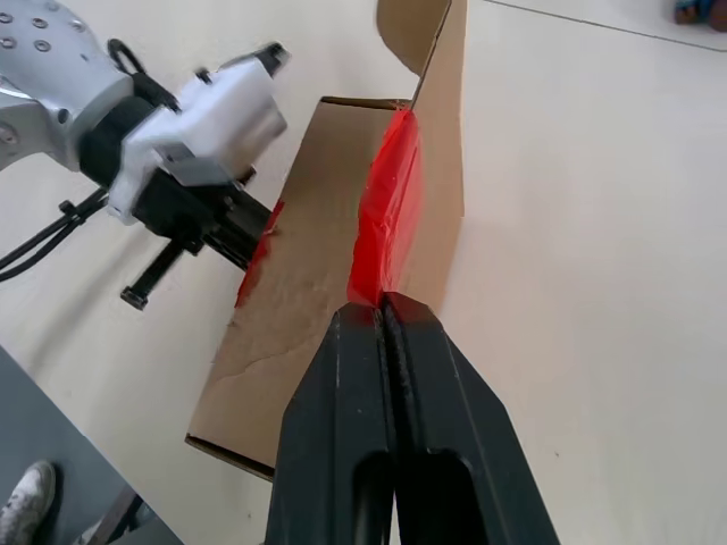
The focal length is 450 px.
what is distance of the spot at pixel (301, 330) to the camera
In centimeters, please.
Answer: Around 15.4 cm
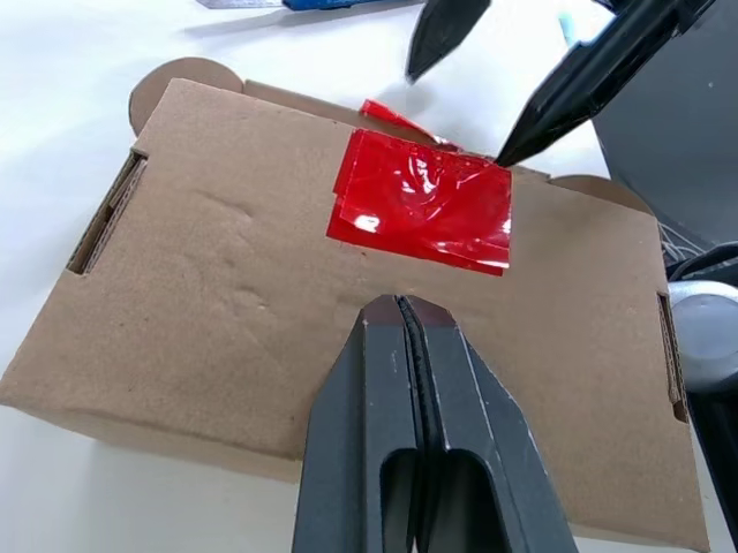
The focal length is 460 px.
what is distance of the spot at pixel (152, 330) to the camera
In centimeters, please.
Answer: Around 9.3 cm
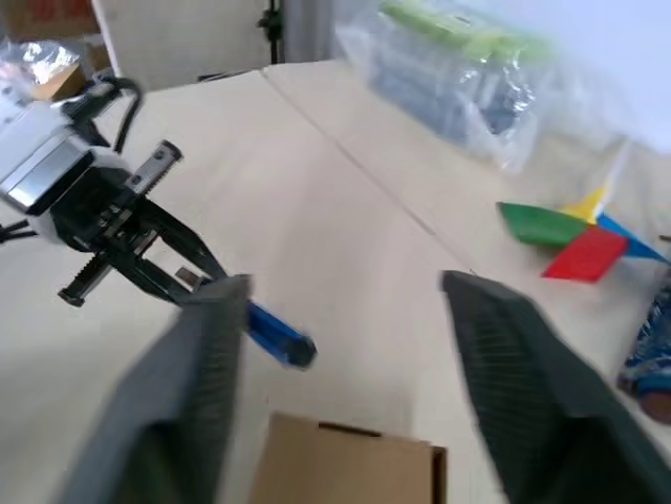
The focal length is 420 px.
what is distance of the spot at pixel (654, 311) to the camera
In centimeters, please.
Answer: Around 35.3 cm
